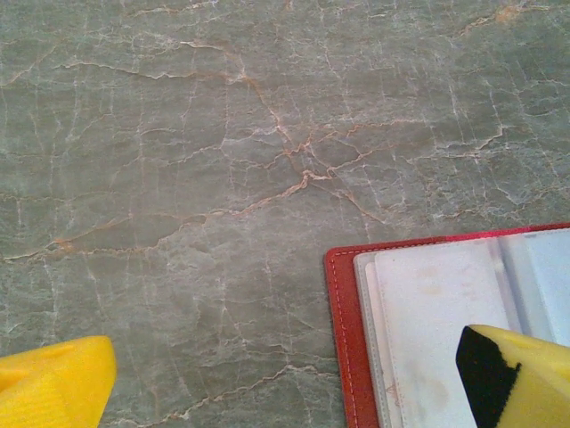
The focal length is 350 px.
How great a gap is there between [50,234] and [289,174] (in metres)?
0.12

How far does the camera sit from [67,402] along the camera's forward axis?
0.248ft

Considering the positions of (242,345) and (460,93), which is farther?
(460,93)

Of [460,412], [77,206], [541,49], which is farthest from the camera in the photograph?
[541,49]

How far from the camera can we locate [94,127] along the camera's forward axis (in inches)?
7.18

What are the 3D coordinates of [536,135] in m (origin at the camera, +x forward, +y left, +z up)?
(0.182, -0.134, 0.041)

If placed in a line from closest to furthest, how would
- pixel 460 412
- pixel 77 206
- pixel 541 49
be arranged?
pixel 460 412 → pixel 77 206 → pixel 541 49

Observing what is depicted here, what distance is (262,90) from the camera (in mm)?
187

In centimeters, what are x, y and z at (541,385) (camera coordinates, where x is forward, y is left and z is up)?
(6.4, -4.8, -3.1)

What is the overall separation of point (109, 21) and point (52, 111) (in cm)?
6.1

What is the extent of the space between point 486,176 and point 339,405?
0.13 metres

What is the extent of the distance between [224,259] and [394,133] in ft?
0.35

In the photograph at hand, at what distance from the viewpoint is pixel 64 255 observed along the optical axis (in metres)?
0.17

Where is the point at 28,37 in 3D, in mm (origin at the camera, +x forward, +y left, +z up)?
(195, 142, 99)

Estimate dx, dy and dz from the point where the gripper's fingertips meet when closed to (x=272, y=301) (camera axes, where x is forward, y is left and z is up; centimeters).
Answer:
(6.9, 0.5, -0.6)

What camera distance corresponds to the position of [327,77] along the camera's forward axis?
0.19 meters

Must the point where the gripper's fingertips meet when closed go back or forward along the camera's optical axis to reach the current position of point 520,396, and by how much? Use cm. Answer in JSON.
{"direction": "back", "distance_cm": 2.4}

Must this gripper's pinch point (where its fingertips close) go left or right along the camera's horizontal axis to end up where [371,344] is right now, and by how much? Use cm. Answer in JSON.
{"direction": "right", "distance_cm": 3.9}

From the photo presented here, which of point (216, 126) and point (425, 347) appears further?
point (216, 126)

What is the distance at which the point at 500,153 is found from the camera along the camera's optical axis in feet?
0.59

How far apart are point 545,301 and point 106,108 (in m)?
0.23

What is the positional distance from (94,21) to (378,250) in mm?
200

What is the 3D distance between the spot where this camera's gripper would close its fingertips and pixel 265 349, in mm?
70

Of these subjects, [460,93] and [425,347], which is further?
[460,93]

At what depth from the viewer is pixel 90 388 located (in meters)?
0.08

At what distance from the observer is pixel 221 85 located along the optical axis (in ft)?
0.62

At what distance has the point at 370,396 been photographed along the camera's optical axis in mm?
151
